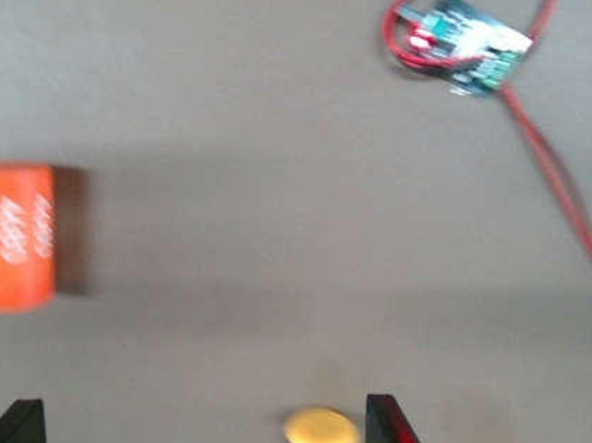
Are the jaws nearer the small circuit board at 455,30 or the yellow button at 324,435? the yellow button
Along the gripper frame's vertical axis, how far is the orange cylinder at 9,196 from where the gripper points, in inches? up 2.1 inches
Is the orange cylinder at 9,196 leftwards compared to the claw? yep
Along the tool's pointing axis, how far past the tip is the orange cylinder at 9,196, in inches? about 5.3 inches
